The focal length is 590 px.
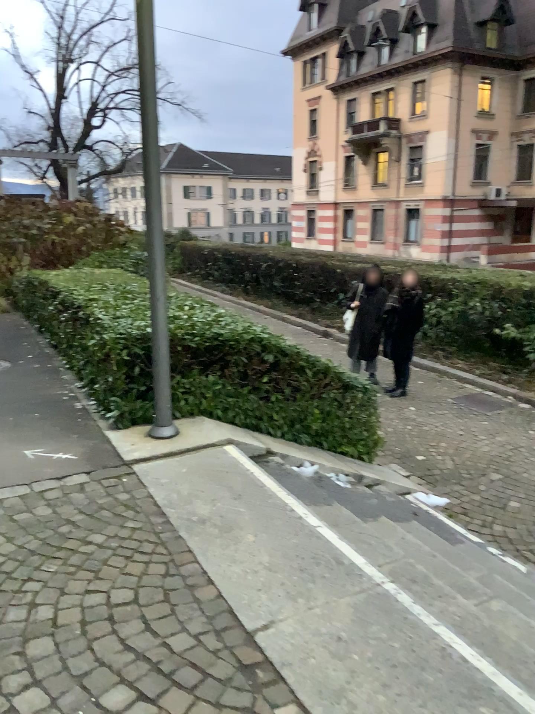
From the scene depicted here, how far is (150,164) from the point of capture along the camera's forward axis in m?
3.64

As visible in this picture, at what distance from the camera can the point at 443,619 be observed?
234 centimetres

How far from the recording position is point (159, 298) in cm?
388

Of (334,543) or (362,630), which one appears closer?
(362,630)

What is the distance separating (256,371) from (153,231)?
1.55 m

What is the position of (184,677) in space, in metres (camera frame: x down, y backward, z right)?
(1.13, -2.03, -0.28)

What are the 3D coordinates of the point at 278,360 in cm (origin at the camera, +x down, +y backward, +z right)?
(9, -482, 10)

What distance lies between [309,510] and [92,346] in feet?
7.48

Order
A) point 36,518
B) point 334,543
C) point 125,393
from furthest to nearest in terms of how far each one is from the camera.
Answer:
point 125,393 > point 36,518 > point 334,543

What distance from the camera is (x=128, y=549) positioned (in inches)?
109

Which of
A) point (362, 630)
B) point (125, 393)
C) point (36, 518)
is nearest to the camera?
point (362, 630)

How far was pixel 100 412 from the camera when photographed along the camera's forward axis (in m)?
4.42

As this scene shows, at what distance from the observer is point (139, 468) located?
365cm

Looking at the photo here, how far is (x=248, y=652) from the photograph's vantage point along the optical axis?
85.0 inches

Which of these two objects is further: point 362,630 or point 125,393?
point 125,393

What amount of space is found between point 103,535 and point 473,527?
296cm

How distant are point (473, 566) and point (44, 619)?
2285mm

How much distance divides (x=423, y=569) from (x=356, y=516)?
0.67 metres

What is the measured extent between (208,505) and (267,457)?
0.98 meters

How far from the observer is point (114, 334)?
441 cm

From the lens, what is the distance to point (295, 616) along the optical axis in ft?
7.70

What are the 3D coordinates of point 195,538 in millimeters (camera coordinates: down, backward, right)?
(919, -2881, -347)

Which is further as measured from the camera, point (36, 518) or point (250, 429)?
point (250, 429)
